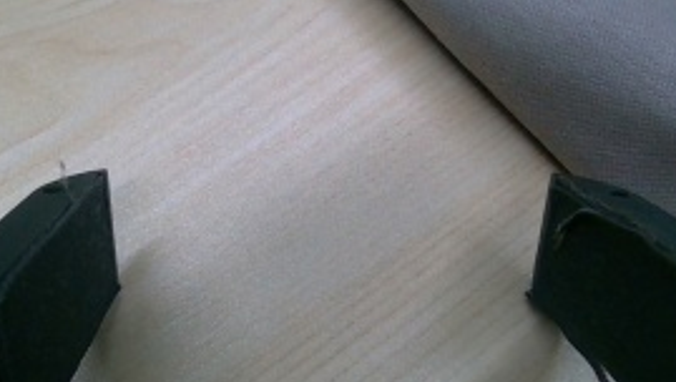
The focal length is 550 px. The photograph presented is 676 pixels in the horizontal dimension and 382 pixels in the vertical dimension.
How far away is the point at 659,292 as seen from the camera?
71 mm

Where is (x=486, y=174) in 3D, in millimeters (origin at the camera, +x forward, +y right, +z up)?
(117, 30, 3)

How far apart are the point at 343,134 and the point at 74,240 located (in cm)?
6.2

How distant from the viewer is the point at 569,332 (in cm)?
8.7

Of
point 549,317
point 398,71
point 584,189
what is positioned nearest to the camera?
point 584,189

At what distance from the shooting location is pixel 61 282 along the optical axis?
69 millimetres

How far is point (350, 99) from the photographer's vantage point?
0.12 metres

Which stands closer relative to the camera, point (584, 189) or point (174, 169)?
point (584, 189)

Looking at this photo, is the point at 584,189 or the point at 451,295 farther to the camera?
the point at 451,295

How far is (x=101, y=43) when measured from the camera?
124 mm

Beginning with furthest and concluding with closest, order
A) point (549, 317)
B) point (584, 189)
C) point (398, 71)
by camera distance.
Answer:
point (398, 71) > point (549, 317) > point (584, 189)

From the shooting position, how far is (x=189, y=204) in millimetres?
107

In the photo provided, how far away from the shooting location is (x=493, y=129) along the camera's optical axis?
123 millimetres

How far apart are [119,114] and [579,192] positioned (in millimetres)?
91

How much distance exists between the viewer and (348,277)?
0.10 metres

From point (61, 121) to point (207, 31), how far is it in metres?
0.04

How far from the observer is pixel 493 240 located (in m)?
0.11

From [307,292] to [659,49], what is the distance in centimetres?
7.7

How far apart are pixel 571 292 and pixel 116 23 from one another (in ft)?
0.37

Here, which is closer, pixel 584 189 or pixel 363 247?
pixel 584 189

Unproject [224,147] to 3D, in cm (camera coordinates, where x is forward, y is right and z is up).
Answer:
(11.4, -2.4, 0.9)

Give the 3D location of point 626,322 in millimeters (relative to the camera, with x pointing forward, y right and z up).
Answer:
(76, 37, -17)
